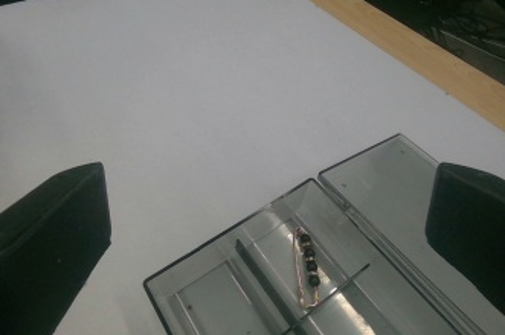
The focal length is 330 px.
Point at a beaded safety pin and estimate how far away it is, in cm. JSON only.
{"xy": [302, 241], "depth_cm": 23.7}
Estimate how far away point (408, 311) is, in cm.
20.7
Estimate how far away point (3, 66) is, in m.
0.35
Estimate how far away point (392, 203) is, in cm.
26.3
